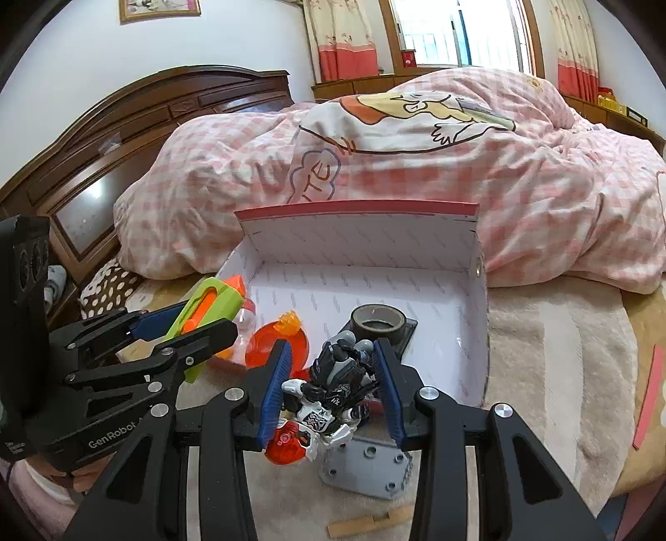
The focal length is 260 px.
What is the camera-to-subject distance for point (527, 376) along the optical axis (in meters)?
0.17

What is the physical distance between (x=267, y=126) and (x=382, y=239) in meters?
0.32

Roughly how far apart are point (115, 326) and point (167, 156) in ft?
1.27

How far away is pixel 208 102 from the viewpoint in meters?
1.05

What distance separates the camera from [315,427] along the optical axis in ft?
0.30

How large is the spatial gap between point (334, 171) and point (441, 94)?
0.20 metres

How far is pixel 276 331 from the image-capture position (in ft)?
0.82

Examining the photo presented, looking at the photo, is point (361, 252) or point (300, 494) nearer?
point (300, 494)

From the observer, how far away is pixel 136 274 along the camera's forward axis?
50.0 centimetres

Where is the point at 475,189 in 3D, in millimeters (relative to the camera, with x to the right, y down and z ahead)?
(151, -96, 229)

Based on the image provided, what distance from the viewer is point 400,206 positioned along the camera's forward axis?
0.745 ft

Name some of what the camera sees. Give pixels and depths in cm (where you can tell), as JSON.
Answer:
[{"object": "grey studded plate", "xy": [366, 467], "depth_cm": 15.6}, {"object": "orange disc toy", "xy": [276, 343]}, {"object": "dark wooden headboard", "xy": [125, 137]}, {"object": "blaster", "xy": [212, 304], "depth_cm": 15.2}]

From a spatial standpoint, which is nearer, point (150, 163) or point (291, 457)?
point (291, 457)

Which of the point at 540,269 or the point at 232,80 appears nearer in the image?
the point at 540,269

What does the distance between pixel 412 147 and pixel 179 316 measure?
0.916ft

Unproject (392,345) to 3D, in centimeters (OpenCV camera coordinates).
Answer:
(4.9, 5.4, 20.4)

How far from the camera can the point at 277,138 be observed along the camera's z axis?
0.36 metres

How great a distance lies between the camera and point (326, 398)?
9.7 centimetres
